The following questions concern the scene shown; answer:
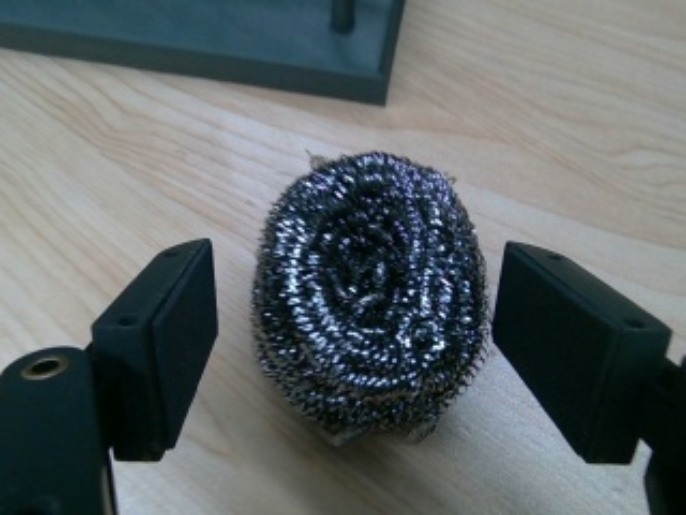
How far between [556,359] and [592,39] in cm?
16.6

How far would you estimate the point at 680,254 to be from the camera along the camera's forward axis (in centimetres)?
15.0

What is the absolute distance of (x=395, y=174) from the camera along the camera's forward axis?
0.340ft

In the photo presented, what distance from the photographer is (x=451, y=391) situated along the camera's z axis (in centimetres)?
9.7

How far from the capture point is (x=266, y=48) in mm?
165

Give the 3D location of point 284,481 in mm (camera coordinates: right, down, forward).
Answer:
(-15, 56, 116)

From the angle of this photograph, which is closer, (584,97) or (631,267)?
(631,267)

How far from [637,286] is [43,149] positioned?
7.93 inches

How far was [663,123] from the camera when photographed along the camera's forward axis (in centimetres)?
17.4

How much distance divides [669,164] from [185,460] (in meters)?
0.181

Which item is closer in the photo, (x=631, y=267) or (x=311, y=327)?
(x=311, y=327)

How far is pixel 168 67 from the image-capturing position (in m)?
0.174

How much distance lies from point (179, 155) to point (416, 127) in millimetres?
85

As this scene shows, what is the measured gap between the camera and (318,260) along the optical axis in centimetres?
9.5

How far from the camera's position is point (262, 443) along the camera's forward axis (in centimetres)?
12.0

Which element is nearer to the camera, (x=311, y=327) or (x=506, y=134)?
(x=311, y=327)

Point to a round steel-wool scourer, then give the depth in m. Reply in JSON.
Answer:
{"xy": [369, 295], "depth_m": 0.096}

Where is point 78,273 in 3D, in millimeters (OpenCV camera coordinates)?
(-82, 5, 139)
